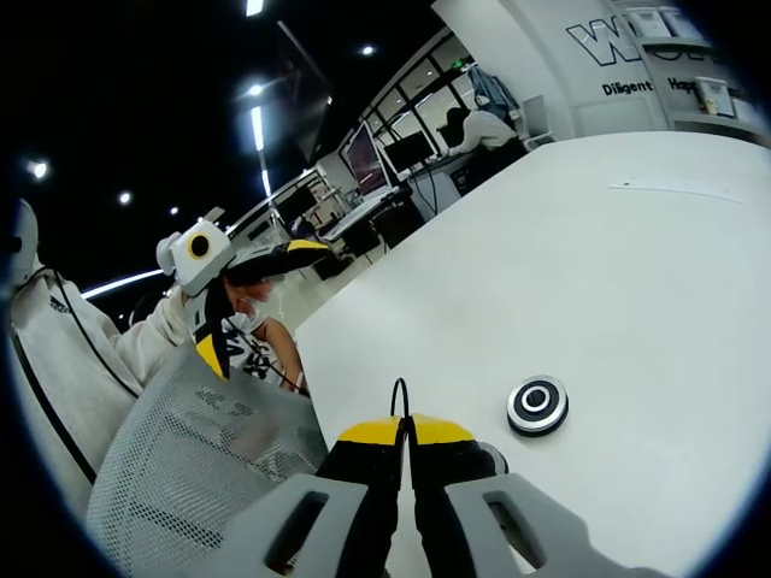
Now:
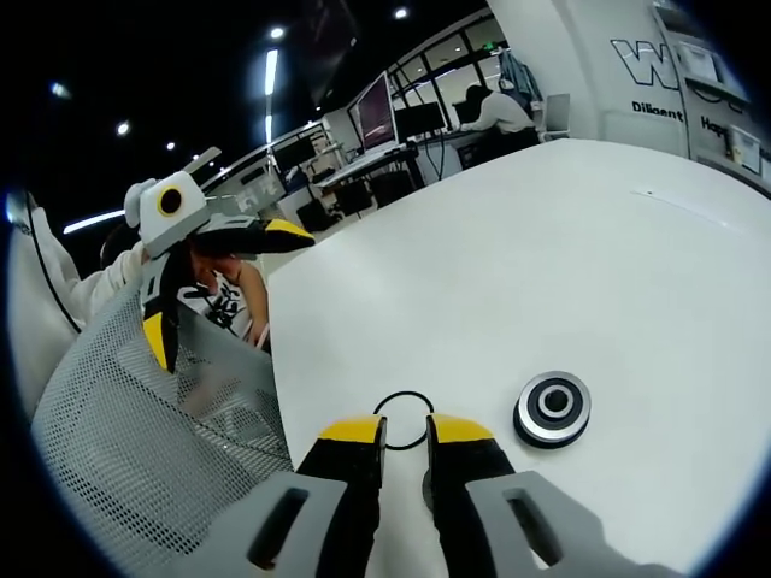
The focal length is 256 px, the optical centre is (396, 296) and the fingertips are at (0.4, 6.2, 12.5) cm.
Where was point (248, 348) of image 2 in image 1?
[286, 394]
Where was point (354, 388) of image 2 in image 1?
[383, 411]
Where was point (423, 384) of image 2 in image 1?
[434, 399]
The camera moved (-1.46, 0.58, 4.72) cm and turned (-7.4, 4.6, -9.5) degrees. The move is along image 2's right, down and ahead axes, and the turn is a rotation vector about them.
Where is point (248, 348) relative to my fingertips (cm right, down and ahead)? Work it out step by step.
Same point in image 1: (286, 394)
Lens distortion: too large to triangulate
Depth ≈ 25.9 cm
Right of the camera ≈ -17.3 cm
Down from the camera ≈ 6.1 cm
Offset = (right, down, depth) - fingertips = (-17.3, 6.1, 25.9) - (0.4, 6.2, 12.5) = (-17.7, -0.1, 13.4) cm
Is that point where the fingertips would close? no
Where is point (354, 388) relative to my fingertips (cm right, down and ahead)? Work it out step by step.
Same point in image 1: (383, 411)
Lens distortion: too large to triangulate
Depth ≈ 18.9 cm
Right of the camera ≈ -3.3 cm
Down from the camera ≈ 7.2 cm
Offset = (right, down, depth) - fingertips = (-3.3, 7.2, 18.9) - (0.4, 6.2, 12.5) = (-3.7, 1.0, 6.4) cm
Is that point where the fingertips would close? no
